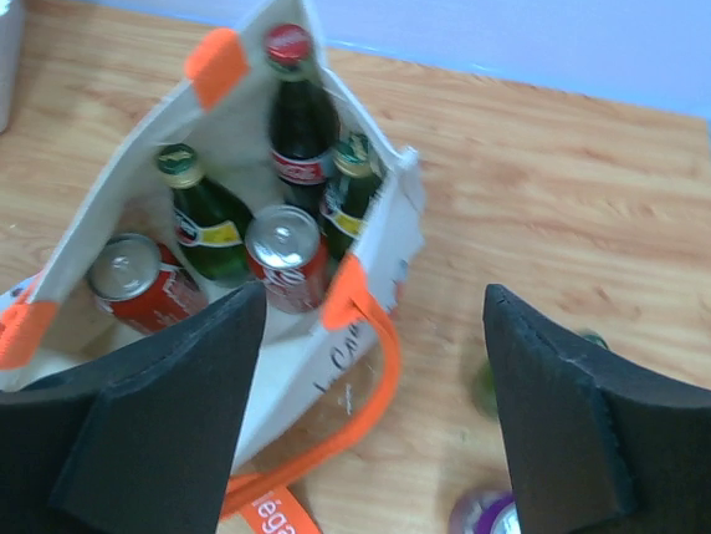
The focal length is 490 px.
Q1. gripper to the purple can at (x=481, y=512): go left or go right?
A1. Right.

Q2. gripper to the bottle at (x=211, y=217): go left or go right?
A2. Left.

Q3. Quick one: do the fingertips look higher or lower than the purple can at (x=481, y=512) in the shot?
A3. Higher.

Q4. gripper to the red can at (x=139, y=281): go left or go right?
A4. Left.

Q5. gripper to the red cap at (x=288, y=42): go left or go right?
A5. Left.

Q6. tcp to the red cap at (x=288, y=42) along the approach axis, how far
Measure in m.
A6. About 0.190 m.

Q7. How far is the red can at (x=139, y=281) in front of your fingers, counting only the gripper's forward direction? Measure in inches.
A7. About 4.6 in.

